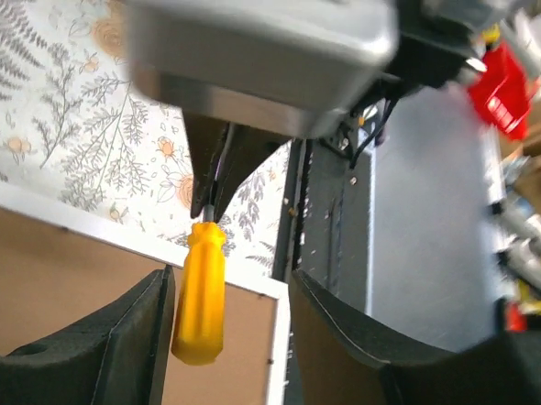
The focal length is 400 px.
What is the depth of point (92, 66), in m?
0.365
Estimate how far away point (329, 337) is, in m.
0.082
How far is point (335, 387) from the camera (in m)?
0.078
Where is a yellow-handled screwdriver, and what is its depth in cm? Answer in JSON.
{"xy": [199, 327], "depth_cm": 13.2}
